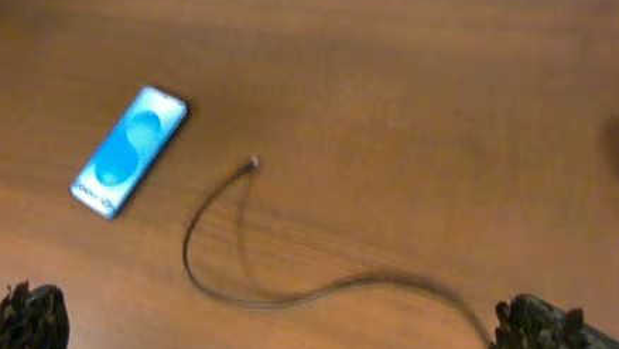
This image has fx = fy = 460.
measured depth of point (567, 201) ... 43 cm.
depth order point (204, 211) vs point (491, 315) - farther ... Point (204, 211).
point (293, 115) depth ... 52 cm.
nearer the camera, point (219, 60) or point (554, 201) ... Point (554, 201).
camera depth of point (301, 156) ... 50 cm.
